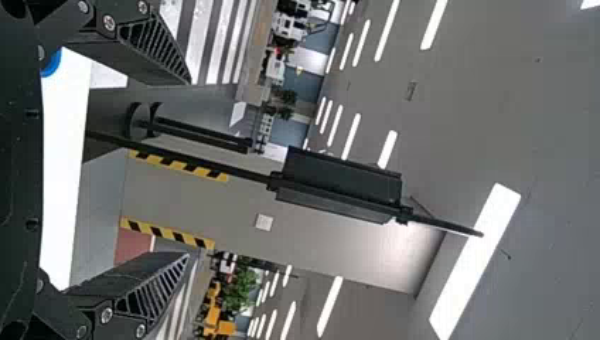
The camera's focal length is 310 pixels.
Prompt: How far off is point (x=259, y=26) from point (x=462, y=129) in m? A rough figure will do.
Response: About 5.0 metres

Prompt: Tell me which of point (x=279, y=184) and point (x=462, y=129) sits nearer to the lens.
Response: Point (x=279, y=184)

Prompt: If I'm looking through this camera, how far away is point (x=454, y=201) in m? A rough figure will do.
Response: About 2.6 metres

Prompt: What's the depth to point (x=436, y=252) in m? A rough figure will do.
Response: About 2.6 metres

